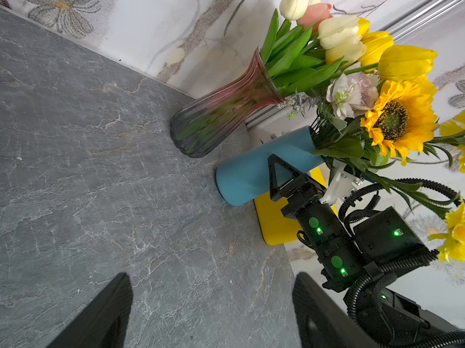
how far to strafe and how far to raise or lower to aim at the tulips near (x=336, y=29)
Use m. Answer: right: 0.151 metres, up: 0.094 metres
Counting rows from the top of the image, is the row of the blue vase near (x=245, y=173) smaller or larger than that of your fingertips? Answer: smaller
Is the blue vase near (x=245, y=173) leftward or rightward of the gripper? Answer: right
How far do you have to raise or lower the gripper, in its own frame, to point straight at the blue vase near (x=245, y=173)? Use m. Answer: down: 0.143 metres
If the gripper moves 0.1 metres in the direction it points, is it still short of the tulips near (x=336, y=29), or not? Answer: yes
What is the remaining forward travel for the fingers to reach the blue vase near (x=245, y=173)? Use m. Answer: around 0.326 metres
